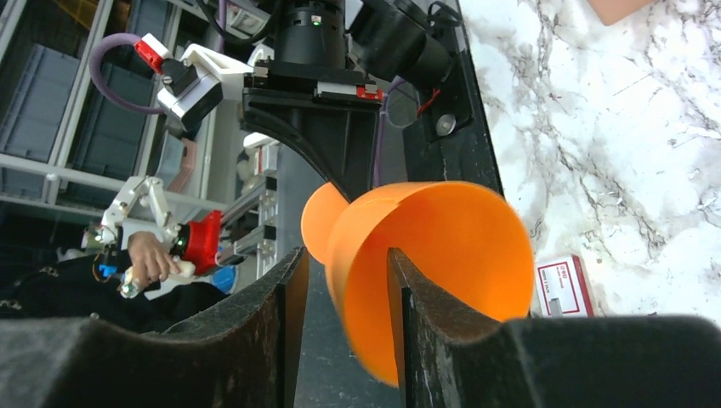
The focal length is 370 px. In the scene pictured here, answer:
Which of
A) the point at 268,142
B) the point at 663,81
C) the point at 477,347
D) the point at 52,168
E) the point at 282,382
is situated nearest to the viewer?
the point at 477,347

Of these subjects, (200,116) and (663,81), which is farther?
(663,81)

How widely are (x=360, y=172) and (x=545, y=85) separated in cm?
23.8

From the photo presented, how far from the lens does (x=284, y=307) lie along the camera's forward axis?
10.0 cm

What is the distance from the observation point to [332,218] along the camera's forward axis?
0.955 feet

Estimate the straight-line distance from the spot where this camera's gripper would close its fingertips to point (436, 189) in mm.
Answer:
43

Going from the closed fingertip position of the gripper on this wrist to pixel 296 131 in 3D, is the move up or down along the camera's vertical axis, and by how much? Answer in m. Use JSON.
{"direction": "up", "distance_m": 0.073}

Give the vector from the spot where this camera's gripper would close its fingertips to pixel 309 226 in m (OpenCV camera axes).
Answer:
(-0.037, -0.003, 0.143)

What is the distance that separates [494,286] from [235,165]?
8.075 feet

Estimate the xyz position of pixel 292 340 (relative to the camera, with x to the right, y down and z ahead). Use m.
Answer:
(-0.021, 0.041, 0.111)

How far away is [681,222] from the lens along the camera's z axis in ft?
0.906

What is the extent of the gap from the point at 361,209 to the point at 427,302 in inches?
3.26

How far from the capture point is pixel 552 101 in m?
0.376

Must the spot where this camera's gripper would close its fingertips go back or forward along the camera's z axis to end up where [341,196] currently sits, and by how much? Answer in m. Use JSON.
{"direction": "forward", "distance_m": 0.143}

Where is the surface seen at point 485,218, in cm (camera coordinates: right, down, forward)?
(5.2, 0.5, 15.6)

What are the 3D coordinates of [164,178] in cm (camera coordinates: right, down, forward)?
(-105.9, -14.6, 196.1)

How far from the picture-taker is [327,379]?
0.551 meters

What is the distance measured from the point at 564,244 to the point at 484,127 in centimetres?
16.7

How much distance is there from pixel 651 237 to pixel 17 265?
296.2 centimetres

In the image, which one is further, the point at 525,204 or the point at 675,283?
the point at 525,204

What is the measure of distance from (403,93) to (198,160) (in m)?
1.871

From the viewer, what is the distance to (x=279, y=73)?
9.87 inches

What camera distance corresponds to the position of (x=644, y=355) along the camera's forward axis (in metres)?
0.032

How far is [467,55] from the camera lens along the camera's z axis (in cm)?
48.0

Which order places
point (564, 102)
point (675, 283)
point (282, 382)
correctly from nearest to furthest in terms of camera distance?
1. point (282, 382)
2. point (675, 283)
3. point (564, 102)

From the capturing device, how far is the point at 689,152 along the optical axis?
28.1cm

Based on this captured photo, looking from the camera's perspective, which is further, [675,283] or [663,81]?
[663,81]
